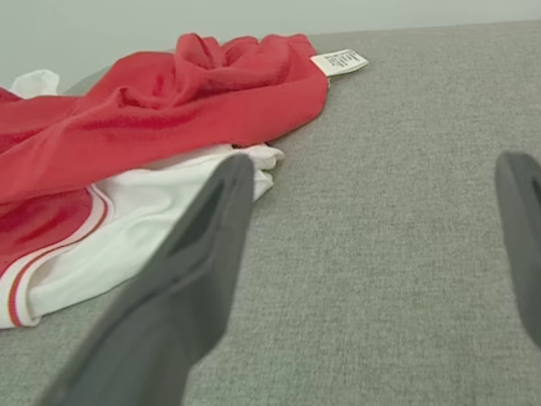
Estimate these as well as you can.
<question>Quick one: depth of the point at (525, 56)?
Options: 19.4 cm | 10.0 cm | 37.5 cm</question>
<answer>37.5 cm</answer>
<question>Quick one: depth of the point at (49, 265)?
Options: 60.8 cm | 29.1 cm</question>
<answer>29.1 cm</answer>
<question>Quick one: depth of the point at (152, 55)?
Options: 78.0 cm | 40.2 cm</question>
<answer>40.2 cm</answer>
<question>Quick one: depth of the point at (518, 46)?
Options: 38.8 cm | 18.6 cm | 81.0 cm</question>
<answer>38.8 cm</answer>
